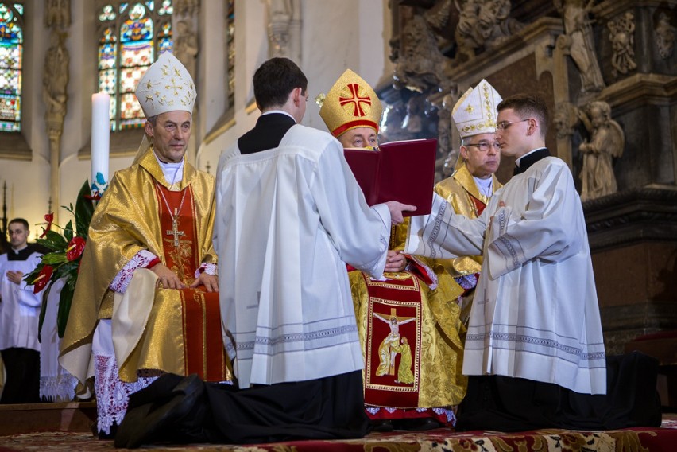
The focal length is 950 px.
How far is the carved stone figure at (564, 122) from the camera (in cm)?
756.2
